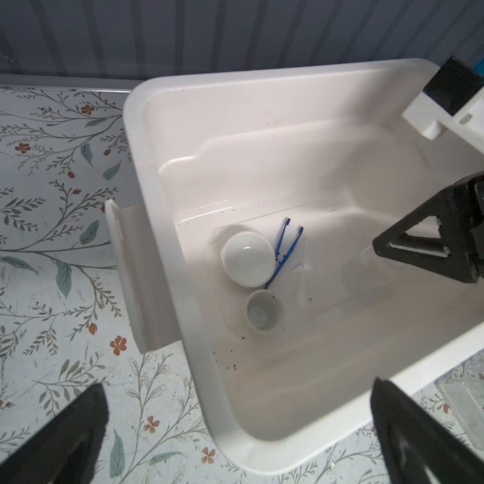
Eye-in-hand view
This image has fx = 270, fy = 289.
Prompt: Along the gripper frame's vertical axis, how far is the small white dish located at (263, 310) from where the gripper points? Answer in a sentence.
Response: The TCP, moving up or down in the gripper frame to center on the small white dish located at (263, 310), needs to go 4.2 inches down.

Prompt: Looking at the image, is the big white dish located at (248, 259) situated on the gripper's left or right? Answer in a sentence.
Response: For alignment with the big white dish located at (248, 259), the direction of travel is right.

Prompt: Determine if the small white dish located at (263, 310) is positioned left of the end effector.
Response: No.

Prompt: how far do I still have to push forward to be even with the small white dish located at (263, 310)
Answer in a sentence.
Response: Along where the gripper points, the separation between its tips and the small white dish located at (263, 310) is 6.7 inches.

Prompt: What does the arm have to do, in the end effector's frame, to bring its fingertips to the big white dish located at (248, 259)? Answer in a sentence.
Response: Measured from the fingertips in the gripper's own frame, the big white dish located at (248, 259) lies 0.5 inches right, 2.9 inches down and 8.7 inches forward.

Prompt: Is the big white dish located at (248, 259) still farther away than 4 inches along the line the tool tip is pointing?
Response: Yes.

